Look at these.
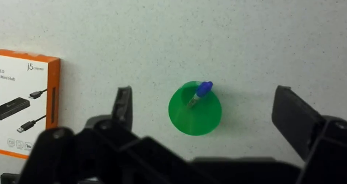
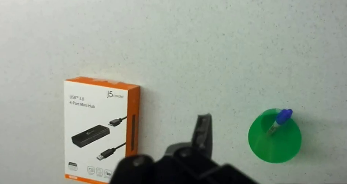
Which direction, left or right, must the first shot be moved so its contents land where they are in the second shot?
right
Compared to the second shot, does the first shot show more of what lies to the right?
yes
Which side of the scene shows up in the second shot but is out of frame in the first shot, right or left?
left
